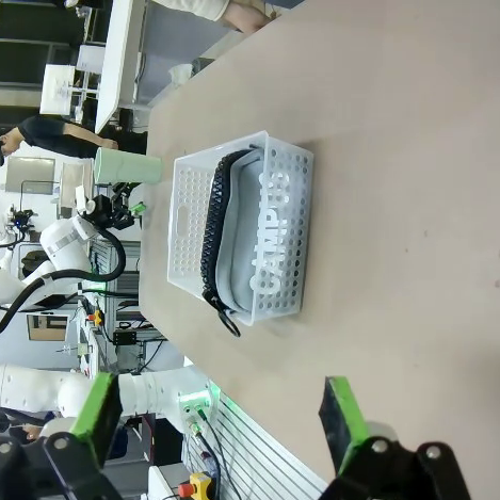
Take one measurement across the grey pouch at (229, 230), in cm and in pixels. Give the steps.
Physical size ≈ 20.1 cm
Opposite edges: (223, 322), (236, 152)
Size in the image = √((236 - 223)² + (322 - 152)²) = 170 px
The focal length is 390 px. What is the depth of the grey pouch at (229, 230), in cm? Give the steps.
Depth = focal length × physical size / size in the image = 390 × 20.1 / 170 = 46.1 cm
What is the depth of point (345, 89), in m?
0.371
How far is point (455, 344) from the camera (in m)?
0.258
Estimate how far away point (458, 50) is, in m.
0.236
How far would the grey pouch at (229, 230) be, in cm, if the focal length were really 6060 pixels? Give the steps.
Depth = focal length × physical size / size in the image = 6060 × 20.1 / 170 = 716.5 cm
